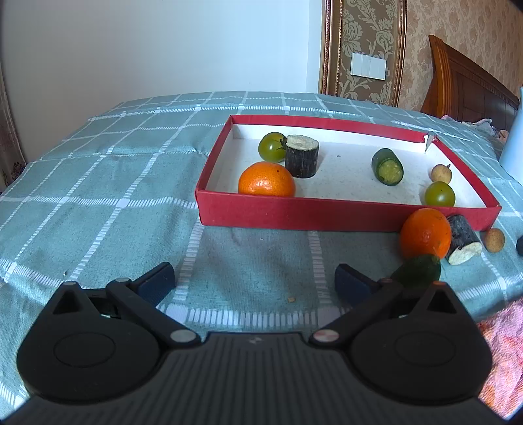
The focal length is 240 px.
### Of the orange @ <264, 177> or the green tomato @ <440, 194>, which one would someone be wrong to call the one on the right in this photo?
the orange

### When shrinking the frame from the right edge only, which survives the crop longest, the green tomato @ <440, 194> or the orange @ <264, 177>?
the orange

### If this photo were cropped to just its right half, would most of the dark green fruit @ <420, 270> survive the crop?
yes

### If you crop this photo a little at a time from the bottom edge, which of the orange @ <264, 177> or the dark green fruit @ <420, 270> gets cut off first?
the dark green fruit

